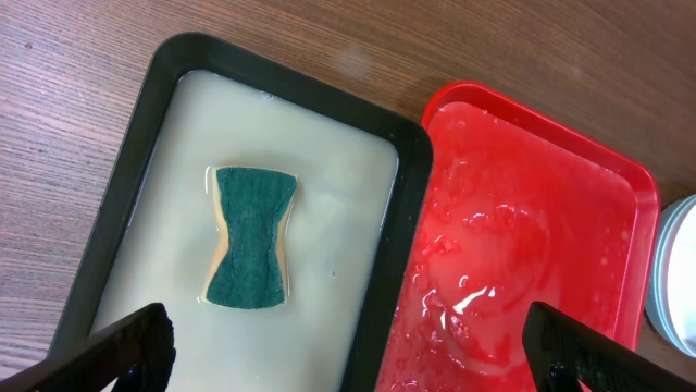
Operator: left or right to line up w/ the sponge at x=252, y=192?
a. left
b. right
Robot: a
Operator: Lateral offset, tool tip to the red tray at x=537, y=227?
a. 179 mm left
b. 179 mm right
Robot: b
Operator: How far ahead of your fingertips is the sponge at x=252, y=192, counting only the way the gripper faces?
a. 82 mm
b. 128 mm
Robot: b
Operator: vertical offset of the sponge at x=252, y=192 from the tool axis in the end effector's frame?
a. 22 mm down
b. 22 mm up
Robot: a
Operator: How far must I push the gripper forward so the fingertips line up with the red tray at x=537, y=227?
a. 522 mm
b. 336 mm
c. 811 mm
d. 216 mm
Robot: d
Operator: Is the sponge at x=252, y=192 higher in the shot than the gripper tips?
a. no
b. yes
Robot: b
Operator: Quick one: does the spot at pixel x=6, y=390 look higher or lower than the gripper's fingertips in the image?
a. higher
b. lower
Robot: b
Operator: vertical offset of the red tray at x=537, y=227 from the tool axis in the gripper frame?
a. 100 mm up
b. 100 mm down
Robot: b
